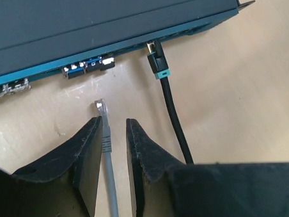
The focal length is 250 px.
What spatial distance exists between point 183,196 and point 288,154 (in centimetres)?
29.1

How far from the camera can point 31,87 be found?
19.2cm

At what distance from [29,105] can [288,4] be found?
30.6 centimetres

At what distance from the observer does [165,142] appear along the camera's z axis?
0.764ft

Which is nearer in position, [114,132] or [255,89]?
[114,132]

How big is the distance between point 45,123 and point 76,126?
2.5 cm

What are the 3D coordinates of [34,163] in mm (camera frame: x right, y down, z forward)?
(-36, 18, 81)

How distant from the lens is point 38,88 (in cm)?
19.4

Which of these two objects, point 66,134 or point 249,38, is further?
point 249,38

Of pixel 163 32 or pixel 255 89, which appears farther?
pixel 255 89

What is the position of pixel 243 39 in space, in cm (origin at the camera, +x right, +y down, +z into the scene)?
(10.6, -7.4, 27.2)

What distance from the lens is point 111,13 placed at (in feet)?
0.577

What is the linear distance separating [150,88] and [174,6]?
0.240 feet

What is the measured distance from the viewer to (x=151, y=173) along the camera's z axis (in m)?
0.070

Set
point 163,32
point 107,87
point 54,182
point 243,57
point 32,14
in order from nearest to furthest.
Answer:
point 54,182 < point 32,14 < point 163,32 < point 107,87 < point 243,57

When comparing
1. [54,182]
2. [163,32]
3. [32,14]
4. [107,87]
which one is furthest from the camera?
[107,87]

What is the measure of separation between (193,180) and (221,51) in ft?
0.811

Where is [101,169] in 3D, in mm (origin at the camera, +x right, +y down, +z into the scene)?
(-36, 51, 209)

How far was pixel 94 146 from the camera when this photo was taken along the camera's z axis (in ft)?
0.411

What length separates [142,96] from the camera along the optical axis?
0.227 m

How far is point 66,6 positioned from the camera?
16.4 centimetres

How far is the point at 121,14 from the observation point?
0.179 meters

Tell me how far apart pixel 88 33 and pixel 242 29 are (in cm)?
18.1
